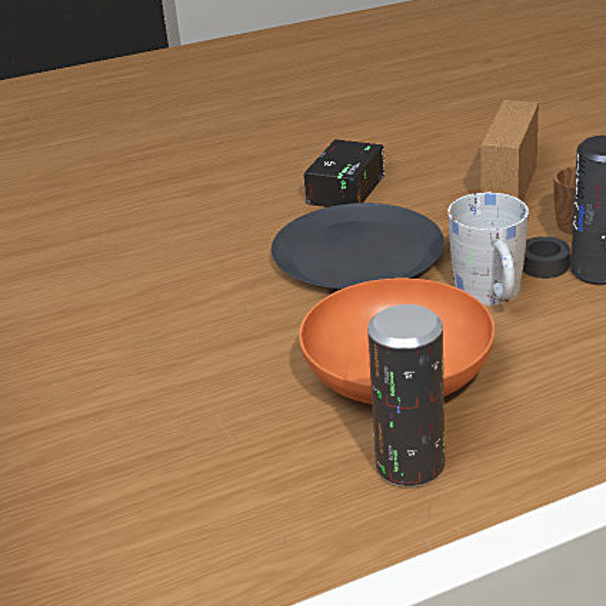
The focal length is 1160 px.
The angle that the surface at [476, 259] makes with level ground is 86 degrees.
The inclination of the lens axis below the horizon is 32 degrees.
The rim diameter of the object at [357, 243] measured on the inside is 17 cm.
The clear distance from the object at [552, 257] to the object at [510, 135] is 8 cm.
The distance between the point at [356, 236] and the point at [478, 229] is 20 cm.
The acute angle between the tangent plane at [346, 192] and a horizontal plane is 90 degrees.
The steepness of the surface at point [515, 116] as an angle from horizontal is 0 degrees.
